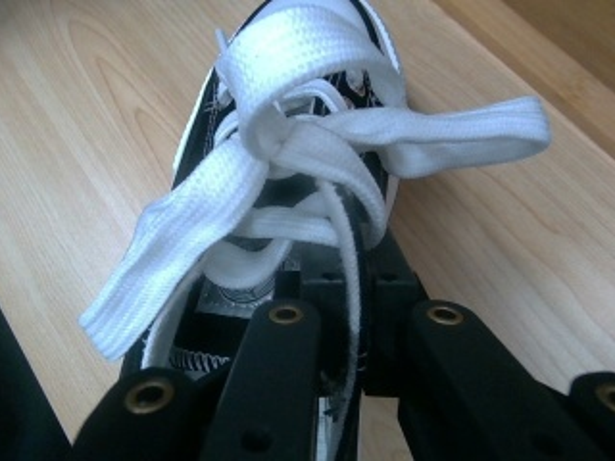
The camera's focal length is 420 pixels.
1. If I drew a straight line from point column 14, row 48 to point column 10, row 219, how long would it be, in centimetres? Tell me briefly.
The estimated distance from point column 10, row 219 to point column 14, row 48 is 12.1 centimetres.
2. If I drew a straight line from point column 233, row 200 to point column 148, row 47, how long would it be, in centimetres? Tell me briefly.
The estimated distance from point column 148, row 47 to point column 233, row 200 is 22.6 centimetres.
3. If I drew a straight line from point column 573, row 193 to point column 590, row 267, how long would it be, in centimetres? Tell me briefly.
The estimated distance from point column 590, row 267 to point column 573, row 193 is 3.9 centimetres.
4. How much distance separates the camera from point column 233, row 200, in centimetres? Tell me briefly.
Looking through the camera, point column 233, row 200 is about 8.5 centimetres away.
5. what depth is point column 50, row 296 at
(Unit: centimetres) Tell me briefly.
In camera coordinates, point column 50, row 296 has a depth of 22.5 centimetres.
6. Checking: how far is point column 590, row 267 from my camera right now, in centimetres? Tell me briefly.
Seen from the camera, point column 590, row 267 lies at a depth of 20.5 centimetres.
